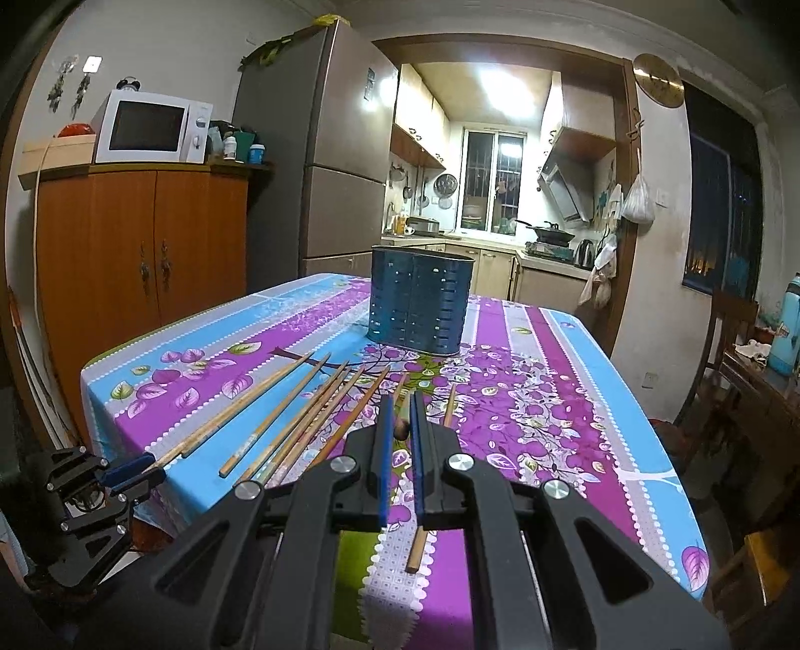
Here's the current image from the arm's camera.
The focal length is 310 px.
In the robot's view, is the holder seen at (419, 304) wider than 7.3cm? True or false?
True

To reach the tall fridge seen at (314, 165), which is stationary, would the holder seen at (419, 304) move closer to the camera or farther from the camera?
Farther

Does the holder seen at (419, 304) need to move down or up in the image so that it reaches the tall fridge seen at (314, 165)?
Up

